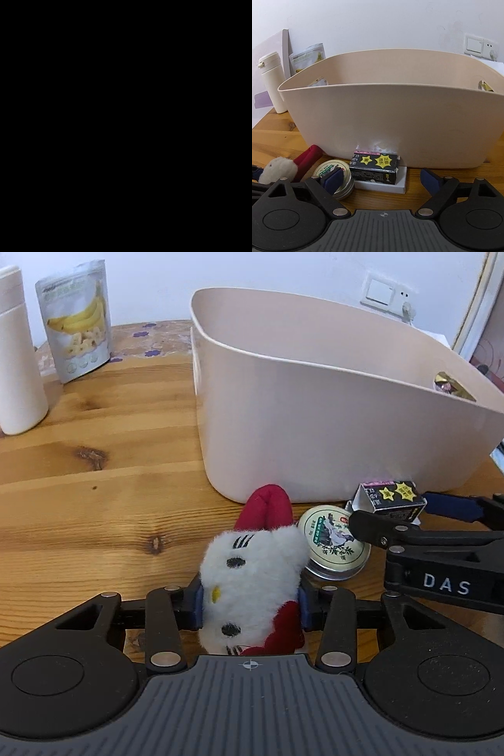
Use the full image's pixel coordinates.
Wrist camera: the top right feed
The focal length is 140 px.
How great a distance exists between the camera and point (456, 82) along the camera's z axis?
253 millimetres

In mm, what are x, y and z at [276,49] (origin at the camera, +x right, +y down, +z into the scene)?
(-479, -370, 490)

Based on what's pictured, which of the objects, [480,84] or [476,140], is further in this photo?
[480,84]

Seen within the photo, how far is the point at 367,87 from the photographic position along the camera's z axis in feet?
0.34

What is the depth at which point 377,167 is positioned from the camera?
0.14 meters

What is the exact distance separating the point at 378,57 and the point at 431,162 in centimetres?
22.5

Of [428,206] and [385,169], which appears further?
[385,169]

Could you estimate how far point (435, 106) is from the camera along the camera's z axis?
0.10 m

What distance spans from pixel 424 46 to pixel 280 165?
568 millimetres

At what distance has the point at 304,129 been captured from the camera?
0.17 meters

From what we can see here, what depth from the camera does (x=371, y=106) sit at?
11.5 cm

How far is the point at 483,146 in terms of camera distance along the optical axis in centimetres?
12.2

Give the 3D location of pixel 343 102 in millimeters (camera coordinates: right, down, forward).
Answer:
(-29, -20, 118)

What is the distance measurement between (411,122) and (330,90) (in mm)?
71

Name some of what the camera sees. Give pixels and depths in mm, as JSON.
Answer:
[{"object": "black box", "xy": [375, 167], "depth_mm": 138}]

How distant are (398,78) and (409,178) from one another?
0.20 meters

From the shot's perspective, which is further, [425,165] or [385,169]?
[425,165]

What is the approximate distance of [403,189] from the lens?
141 mm
